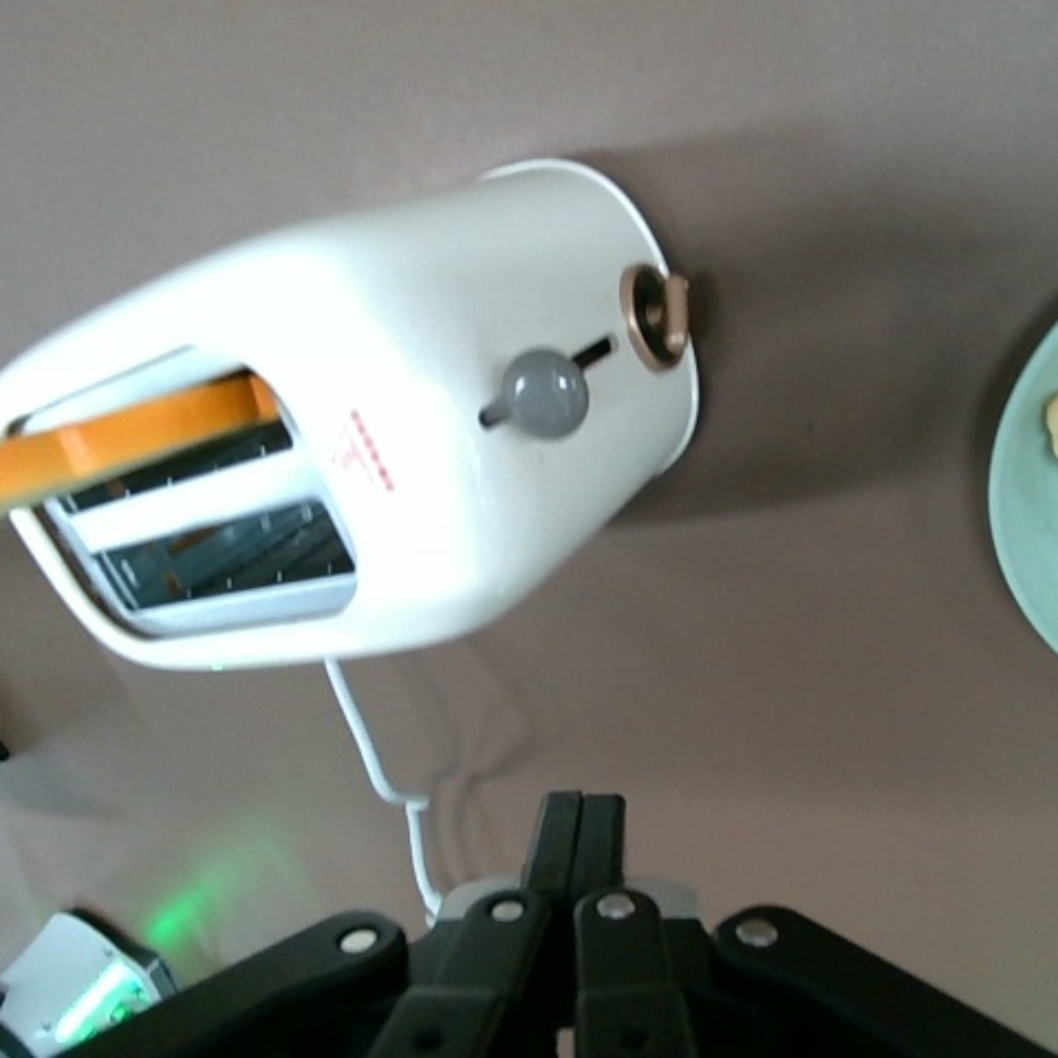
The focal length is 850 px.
1. the round grey button broader than 1 centimetre
Yes.
2. How far does the toaster lie from the point of view of this shot? Use centimetres. No need to be exact.
21 centimetres.
3. Given the round grey button and the brown dial, return the one farther from the camera.
The brown dial.
